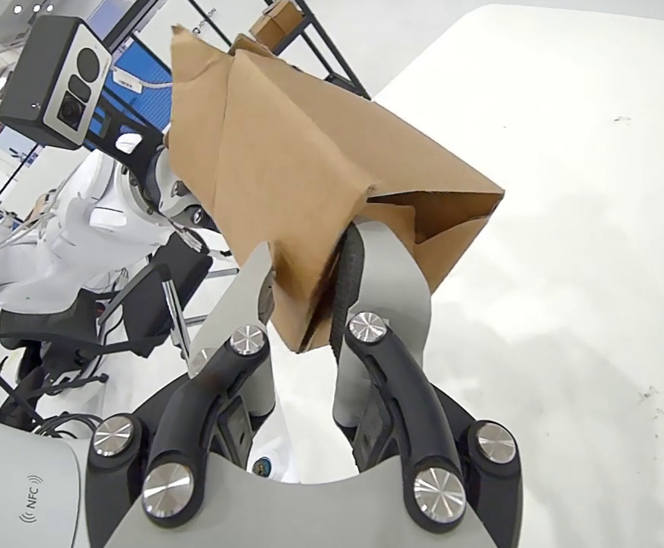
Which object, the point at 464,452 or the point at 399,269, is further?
the point at 399,269

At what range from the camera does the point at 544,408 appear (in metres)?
0.27

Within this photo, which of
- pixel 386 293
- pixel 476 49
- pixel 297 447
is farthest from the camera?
pixel 476 49

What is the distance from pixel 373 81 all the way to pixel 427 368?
6.764ft

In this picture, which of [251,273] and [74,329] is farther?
[74,329]

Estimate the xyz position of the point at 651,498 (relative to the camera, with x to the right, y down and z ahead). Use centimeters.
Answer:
(18.7, 13.3, 21.4)

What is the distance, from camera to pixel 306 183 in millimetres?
124

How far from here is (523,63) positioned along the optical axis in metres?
0.45

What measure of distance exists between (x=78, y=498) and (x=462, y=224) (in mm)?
382

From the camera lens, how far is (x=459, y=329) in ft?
1.12

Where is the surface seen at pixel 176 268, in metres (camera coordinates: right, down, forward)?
(-0.490, -0.006, 1.111)

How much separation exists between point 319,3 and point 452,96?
13.057 feet

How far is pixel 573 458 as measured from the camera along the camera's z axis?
0.25m

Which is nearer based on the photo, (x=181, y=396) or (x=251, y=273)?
(x=181, y=396)

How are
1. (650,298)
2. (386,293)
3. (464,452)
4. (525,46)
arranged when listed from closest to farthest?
(464,452) < (386,293) < (650,298) < (525,46)

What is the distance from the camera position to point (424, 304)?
10.0cm

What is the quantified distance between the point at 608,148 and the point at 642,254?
0.379 ft

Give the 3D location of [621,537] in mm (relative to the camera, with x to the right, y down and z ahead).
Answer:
(169, 155, 214)

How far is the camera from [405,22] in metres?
2.14

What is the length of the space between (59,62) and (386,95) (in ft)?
1.78

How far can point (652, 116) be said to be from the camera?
1.028ft

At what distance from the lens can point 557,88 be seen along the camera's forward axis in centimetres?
39.6

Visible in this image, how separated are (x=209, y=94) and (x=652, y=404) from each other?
0.32 metres
